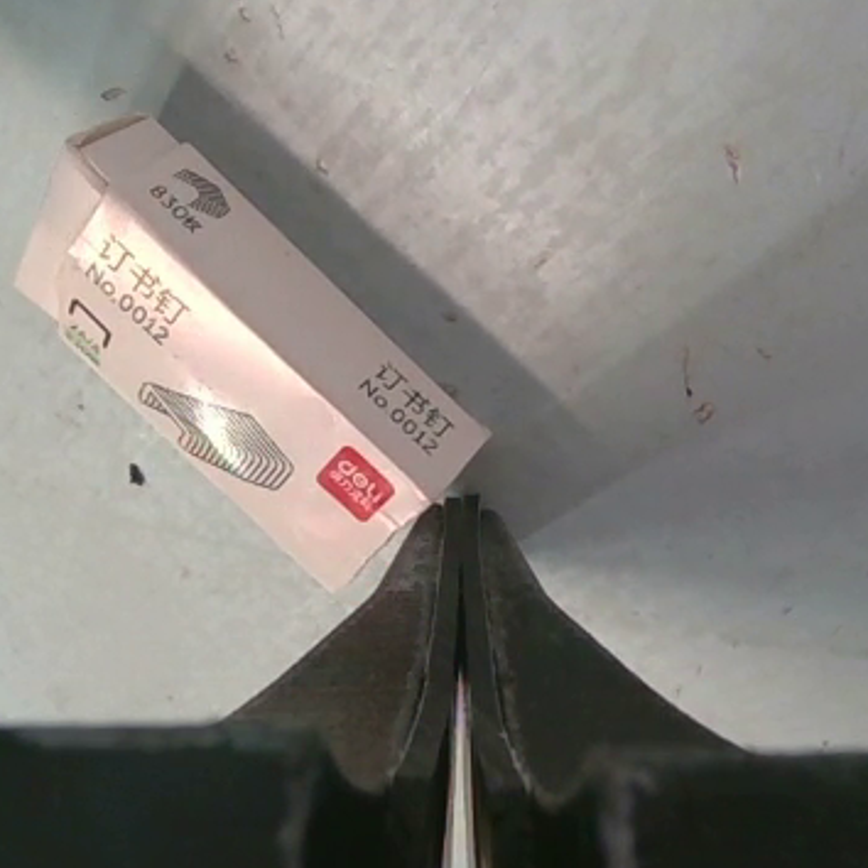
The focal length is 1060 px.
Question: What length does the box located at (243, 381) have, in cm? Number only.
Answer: 6.0

